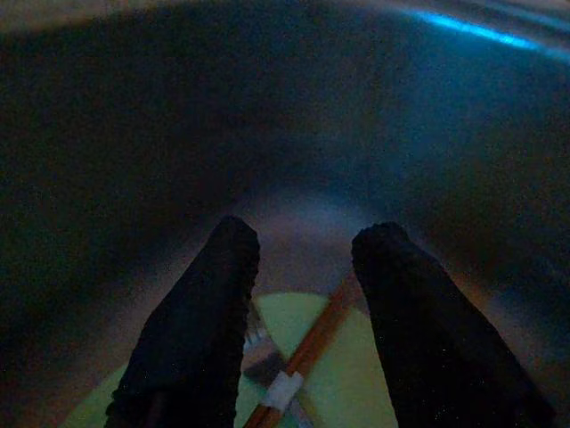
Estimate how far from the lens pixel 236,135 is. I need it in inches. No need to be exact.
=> 9 in
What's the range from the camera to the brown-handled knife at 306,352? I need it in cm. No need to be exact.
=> 22 cm
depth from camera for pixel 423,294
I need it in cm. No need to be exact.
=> 7 cm
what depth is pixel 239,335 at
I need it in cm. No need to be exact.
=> 7 cm
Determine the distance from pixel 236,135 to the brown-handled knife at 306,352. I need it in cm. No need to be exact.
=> 15 cm
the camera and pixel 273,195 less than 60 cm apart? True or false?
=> True
